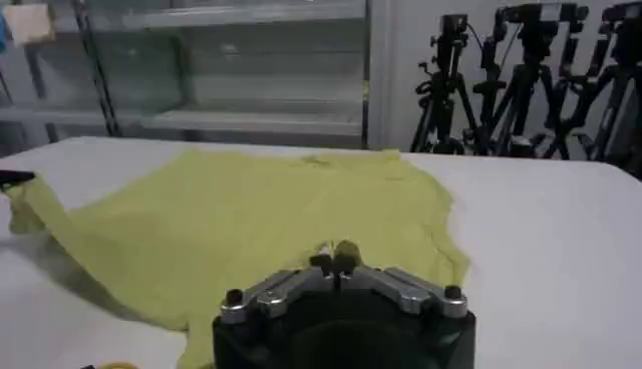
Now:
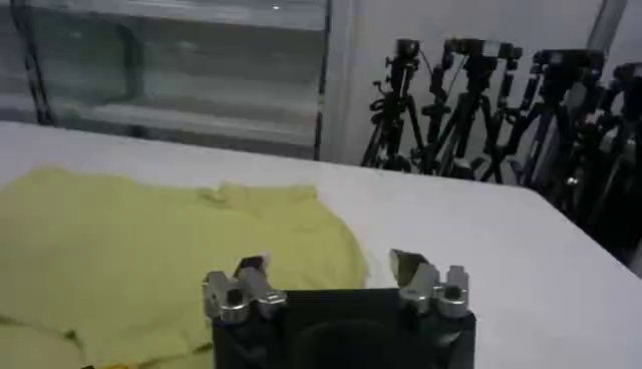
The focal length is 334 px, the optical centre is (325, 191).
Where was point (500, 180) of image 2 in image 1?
[566, 157]
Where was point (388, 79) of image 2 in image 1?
[434, 59]
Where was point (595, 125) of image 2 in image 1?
out of view
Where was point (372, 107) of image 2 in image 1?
[419, 90]
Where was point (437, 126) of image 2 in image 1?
[491, 104]
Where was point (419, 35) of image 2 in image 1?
[465, 8]
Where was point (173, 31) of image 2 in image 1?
[217, 36]
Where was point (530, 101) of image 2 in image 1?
[599, 66]
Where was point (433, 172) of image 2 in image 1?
[489, 153]
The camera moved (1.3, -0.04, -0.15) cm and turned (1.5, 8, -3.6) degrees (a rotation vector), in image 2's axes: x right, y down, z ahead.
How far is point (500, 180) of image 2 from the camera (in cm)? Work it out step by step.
Same point in image 1: (566, 157)
Lens distortion: small
With the camera's turn undone = (566, 157) rotated by (-1.5, -8, 3.6) degrees = (502, 181)
Disparity in x = 502 - 500 = 2 px, too small to triangulate
Depth by eye ~ 125.5 cm
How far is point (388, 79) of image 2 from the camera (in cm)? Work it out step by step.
Same point in image 1: (434, 59)
Lens distortion: small
With the camera's turn undone = (434, 59) rotated by (-1.5, -8, 3.6) degrees = (391, 79)
Disparity in x = 391 - 388 = 3 px, too small to triangulate
Depth by eye ~ 118.4 cm
